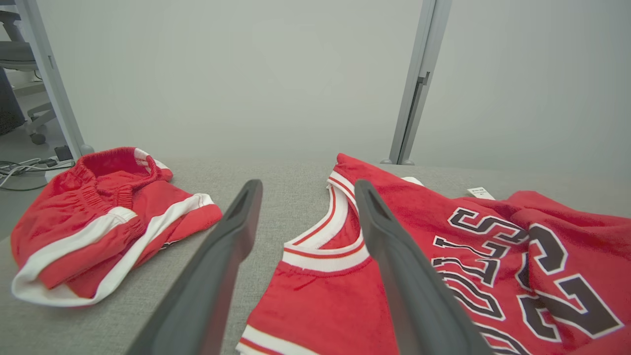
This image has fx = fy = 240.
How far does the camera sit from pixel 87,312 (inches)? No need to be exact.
Somewhere near 7 inches.
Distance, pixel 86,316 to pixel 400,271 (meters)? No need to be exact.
Best guess: 0.25 meters.
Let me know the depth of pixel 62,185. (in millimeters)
Around 273 millimeters.
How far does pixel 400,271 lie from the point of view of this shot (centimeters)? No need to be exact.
7 centimeters from the camera.
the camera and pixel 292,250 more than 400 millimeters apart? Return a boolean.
false
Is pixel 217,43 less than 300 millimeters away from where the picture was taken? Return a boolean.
false
